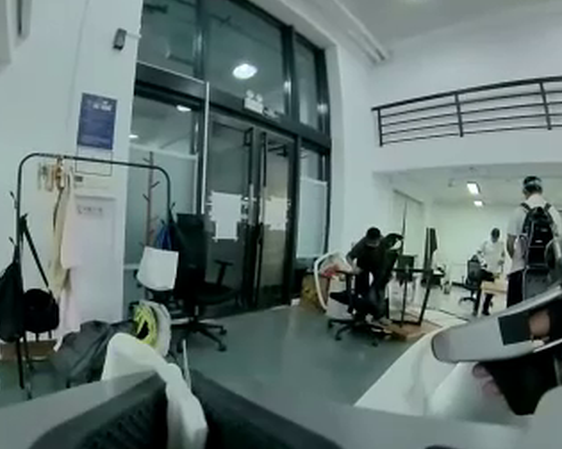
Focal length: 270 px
The real-world distance between the spot at <286, 262> and the clothes rack at <20, 218> is approximately 3.5m.
As far as I can tell, the spot at <143, 228> is 2.4m from the camera.
The z-distance from the camera to the spot at <286, 262> is 4.1m.
The spot at <309, 193> has a depth from the camera of 4.5m.
A string stretched from the spot at <143, 228> to the spot at <370, 79> would measure 5.7m.
The clothes rack at <20, 218> appears at a camera distance of 1.1m.
The scene depth at the spot at <339, 316> is 3.5m.
In this image, the depth of the spot at <93, 312> is roughly 1.8m.
